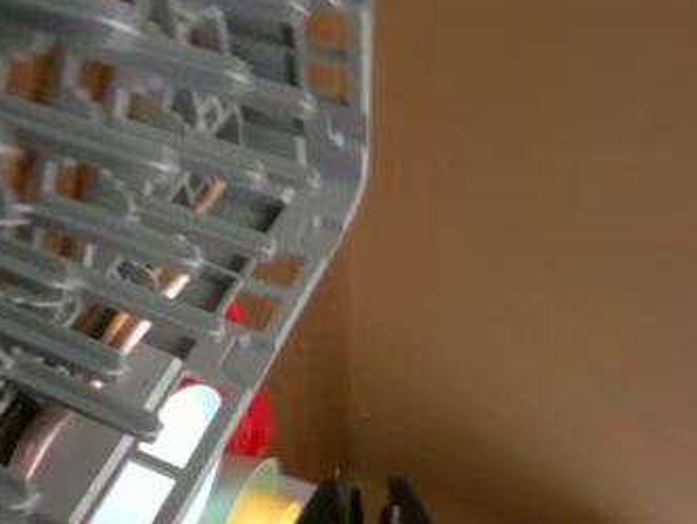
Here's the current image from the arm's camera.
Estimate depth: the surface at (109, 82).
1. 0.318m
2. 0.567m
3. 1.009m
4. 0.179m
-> 1
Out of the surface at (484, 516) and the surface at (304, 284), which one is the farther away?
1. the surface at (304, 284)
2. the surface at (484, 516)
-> 2
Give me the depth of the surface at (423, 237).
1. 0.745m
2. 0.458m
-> 1
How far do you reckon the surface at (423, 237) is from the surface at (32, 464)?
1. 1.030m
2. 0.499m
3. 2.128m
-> 2
